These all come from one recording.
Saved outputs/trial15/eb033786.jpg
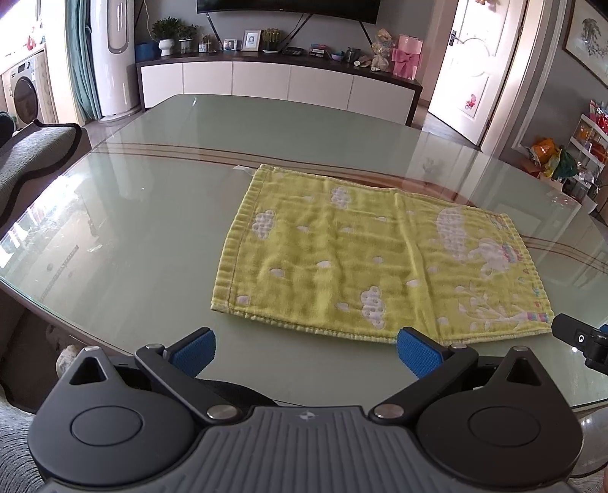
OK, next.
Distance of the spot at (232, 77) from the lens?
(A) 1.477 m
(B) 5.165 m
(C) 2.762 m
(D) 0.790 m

(A) 1.477 m

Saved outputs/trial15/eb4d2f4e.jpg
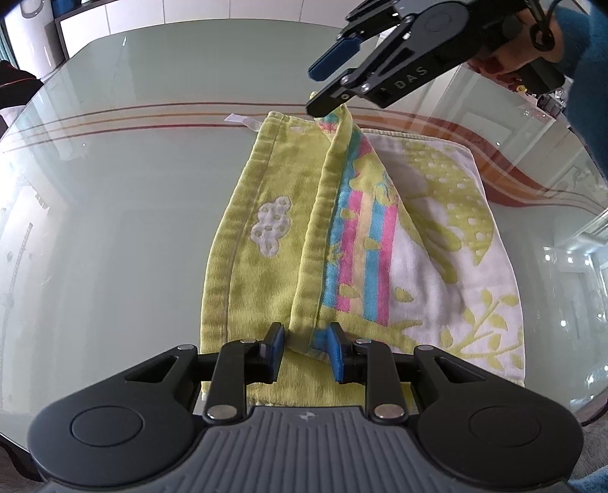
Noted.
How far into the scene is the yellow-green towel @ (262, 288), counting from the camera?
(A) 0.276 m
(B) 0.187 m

(B) 0.187 m

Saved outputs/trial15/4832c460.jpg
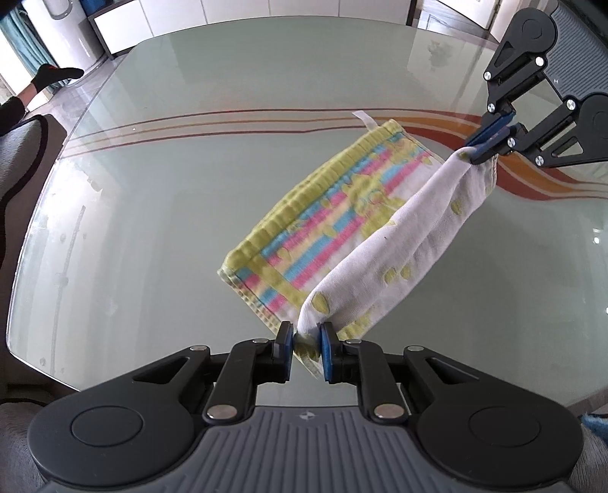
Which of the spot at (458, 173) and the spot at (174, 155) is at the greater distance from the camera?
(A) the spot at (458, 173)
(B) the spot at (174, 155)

(B) the spot at (174, 155)

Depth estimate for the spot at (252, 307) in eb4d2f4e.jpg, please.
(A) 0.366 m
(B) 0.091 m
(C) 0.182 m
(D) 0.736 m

(C) 0.182 m

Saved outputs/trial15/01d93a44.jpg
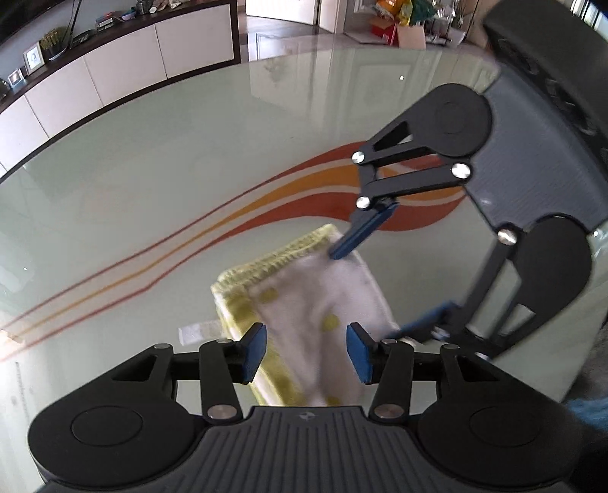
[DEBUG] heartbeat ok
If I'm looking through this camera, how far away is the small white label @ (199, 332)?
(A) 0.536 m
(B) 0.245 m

(B) 0.245 m

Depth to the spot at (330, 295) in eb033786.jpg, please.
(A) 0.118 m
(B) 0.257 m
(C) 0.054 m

(B) 0.257 m

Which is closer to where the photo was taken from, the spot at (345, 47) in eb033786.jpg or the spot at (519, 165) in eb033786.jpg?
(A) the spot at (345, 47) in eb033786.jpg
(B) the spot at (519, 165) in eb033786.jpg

(A) the spot at (345, 47) in eb033786.jpg

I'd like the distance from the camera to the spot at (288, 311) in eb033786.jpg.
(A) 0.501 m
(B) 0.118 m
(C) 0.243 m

(C) 0.243 m

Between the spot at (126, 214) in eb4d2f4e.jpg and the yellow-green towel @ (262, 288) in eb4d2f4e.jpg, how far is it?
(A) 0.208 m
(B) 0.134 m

(B) 0.134 m

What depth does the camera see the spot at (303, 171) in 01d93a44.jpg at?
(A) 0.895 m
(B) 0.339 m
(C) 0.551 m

(B) 0.339 m

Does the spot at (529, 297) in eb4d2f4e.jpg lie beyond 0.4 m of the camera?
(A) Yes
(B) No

(B) No

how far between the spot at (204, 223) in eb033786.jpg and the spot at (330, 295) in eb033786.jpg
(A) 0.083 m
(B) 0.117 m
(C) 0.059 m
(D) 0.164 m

(D) 0.164 m

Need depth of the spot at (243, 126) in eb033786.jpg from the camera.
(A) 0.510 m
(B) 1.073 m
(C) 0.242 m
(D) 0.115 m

(A) 0.510 m

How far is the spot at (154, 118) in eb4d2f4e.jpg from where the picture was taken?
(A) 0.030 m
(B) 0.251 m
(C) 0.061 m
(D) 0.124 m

(B) 0.251 m

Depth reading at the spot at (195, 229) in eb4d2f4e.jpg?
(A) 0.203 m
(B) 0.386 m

(A) 0.203 m

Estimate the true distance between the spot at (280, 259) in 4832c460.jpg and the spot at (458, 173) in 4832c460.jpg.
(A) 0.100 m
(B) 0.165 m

(B) 0.165 m

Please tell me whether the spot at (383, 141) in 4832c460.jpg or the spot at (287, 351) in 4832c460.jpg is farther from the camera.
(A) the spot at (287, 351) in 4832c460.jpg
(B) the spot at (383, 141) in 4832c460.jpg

(B) the spot at (383, 141) in 4832c460.jpg

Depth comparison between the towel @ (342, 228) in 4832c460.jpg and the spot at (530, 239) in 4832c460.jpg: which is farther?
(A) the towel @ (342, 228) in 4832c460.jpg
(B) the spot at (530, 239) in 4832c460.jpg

(B) the spot at (530, 239) in 4832c460.jpg

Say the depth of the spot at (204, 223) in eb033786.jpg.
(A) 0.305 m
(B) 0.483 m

(A) 0.305 m

